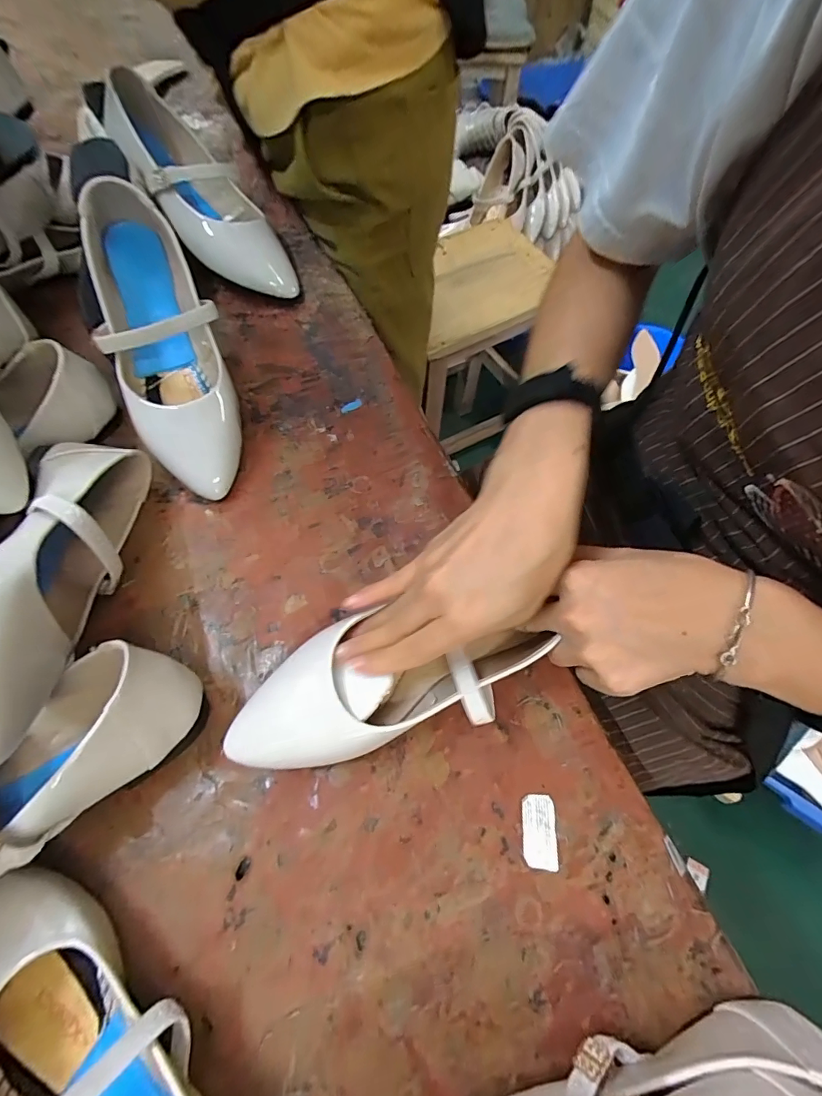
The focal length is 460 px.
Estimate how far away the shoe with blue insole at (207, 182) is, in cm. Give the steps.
Edge pixels: (115, 67), (284, 300)
Actual size ~ 28.9 cm
Apparent size = sqrt((284 - 115)**2 + (300 - 67)**2) = 288 px
Distance from the camera = focal length * actual size / apparent size = 460 * 28.9 / 288 = 46.2 cm
